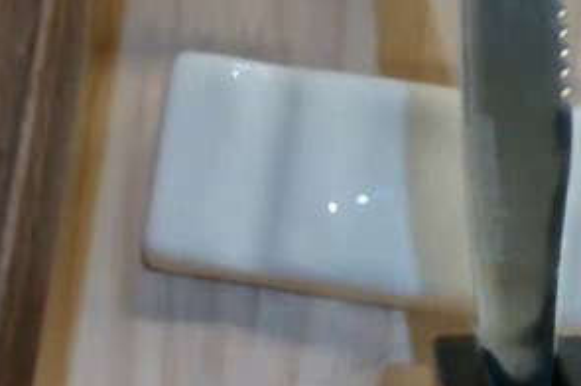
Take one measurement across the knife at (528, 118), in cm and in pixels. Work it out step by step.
Actual size ≈ 1.4 cm
Edge pixels: (466, 121), (570, 117)
Size in the image = √((570 - 466)² + (121 - 117)²) = 104 px
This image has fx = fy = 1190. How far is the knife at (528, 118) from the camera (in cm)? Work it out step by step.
Depth = focal length · actual size / size in the image = 1190 · 1.4 / 104 = 16.0 cm
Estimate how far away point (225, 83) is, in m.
0.24
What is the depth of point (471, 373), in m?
0.17
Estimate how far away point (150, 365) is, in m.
0.25
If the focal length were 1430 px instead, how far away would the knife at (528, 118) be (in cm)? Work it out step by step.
Depth = focal length · actual size / size in the image = 1430 · 1.4 / 104 = 19.2 cm
